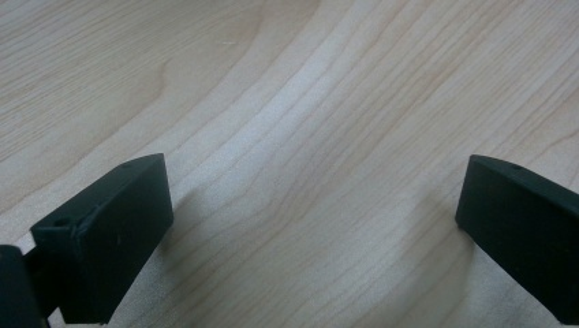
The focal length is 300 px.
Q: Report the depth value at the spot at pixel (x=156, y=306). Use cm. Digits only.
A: 7.8
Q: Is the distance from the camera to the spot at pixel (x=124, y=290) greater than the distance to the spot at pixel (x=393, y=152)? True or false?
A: False.
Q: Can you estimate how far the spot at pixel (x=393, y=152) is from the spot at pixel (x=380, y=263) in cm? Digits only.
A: 3.6
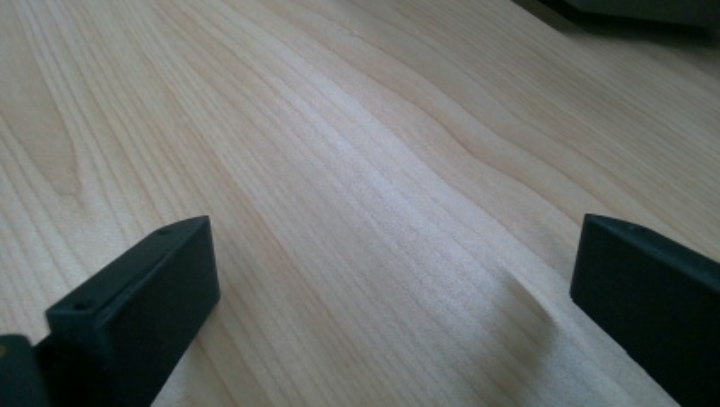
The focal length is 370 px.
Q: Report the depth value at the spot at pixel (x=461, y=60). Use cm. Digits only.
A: 21.0
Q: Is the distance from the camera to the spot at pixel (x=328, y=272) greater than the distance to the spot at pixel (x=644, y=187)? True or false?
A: False.
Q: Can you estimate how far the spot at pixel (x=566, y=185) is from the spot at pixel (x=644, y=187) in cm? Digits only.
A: 4.1
